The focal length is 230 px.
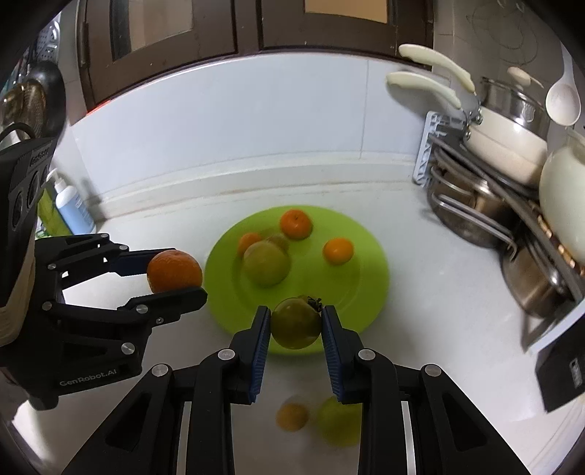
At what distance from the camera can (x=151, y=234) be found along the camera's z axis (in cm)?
34.4

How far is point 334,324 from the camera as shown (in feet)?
0.321

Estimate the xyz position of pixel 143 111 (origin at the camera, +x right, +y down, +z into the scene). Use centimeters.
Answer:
(-26.7, -24.4, 27.1)

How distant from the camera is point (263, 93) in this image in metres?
0.296

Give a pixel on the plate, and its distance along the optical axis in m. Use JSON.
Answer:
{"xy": [361, 277], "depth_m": 0.255}

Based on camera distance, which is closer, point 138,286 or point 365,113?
point 138,286

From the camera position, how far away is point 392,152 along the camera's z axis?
0.394 metres

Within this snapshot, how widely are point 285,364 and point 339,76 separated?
414mm

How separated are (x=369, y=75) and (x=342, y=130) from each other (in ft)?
0.395

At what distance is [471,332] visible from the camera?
0.202 meters

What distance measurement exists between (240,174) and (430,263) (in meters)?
0.349

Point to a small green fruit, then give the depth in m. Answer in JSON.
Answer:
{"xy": [296, 323], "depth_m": 0.107}

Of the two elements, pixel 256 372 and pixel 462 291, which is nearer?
pixel 256 372

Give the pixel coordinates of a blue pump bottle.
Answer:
[74, 208]

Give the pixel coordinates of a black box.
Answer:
(563,369)

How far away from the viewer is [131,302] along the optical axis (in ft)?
0.316

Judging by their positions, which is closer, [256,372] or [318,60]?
[256,372]

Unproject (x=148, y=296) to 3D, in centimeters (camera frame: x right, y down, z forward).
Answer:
(-8.4, 2.6, 10.7)

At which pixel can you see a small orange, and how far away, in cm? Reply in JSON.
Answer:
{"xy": [292, 416], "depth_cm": 14.8}

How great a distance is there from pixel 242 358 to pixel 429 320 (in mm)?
233

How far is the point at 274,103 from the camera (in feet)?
1.026

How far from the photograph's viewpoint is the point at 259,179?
0.400 metres
